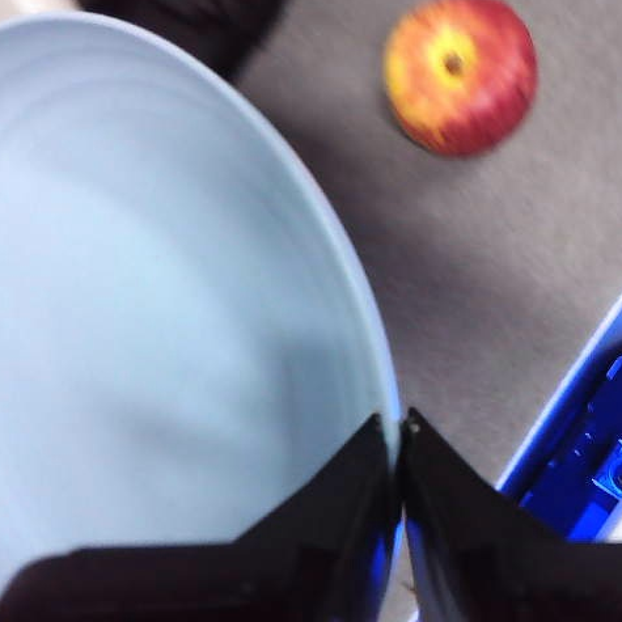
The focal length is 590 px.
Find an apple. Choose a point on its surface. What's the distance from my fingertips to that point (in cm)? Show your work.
Where the fingertips would meet: pixel (395, 428), depth ~ 13.3 cm
Apple: pixel (460, 64), depth ~ 25.5 cm
Ahead = object depth - fingertip depth = 25.5 - 13.3 = 12.2 cm
Right of the fingertips ~ 2.7 cm
Down from the fingertips ~ -13.1 cm
Distance = sqrt(ahead**2 + right**2 + down**2) = sqrt(12.2**2 + 2.7**2 + (-13.1)**2) = 18.1 cm
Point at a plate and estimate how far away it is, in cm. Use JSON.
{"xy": [178, 339], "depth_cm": 18.7}
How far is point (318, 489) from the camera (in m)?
0.094
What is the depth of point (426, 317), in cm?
30.7
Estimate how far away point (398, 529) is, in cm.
12.8
